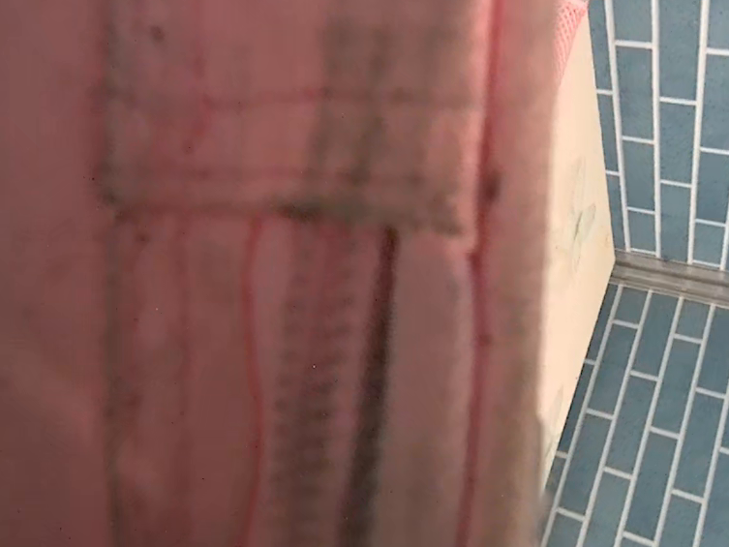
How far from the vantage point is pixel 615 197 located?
0.788 meters

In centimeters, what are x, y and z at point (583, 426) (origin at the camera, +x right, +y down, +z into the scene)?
(28.6, 18.7, 81.1)

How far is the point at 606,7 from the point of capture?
563 mm

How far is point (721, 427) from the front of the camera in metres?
0.743

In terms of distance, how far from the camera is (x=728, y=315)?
80.2 centimetres

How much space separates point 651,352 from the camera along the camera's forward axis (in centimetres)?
82.0

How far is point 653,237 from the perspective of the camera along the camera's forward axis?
81.6cm

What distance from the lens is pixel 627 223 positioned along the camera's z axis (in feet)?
2.674

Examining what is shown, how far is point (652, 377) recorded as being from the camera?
804 mm

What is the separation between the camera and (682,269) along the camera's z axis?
2.718ft
